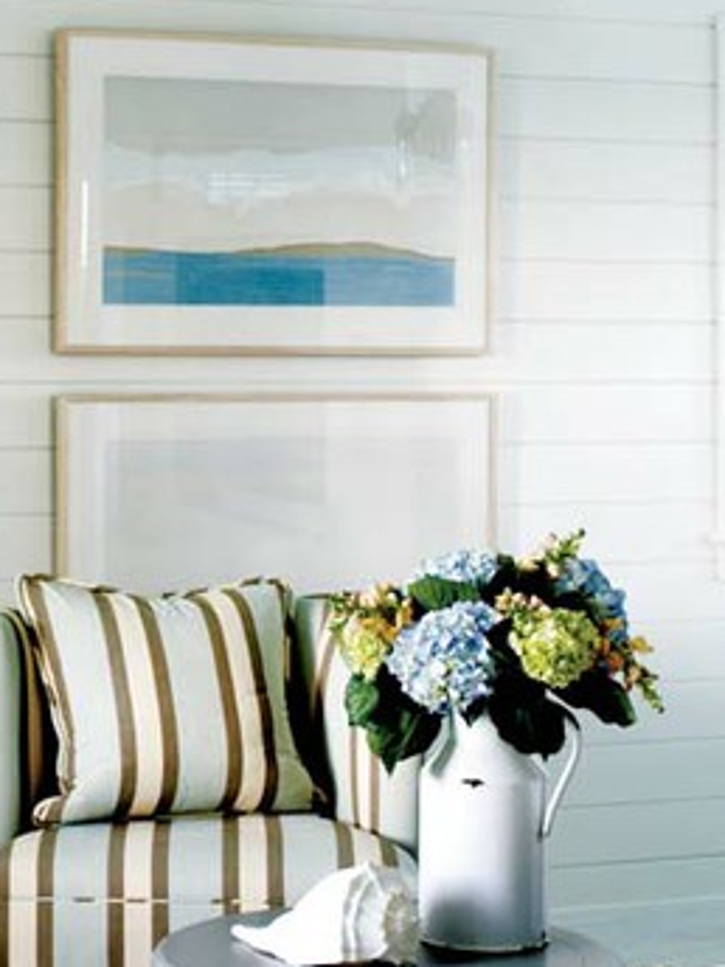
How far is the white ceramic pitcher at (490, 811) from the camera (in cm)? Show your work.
Edge pixels: (552, 697), (507, 955)
Actual span ≈ 35.7 cm
Apparent span = √((552 − 507)² + (955 − 697)²) = 262 px
Focal length ≈ 2280 px
Depth = focal length × actual span / apparent span = 2280 × 35.7 / 262 = 310.7 cm
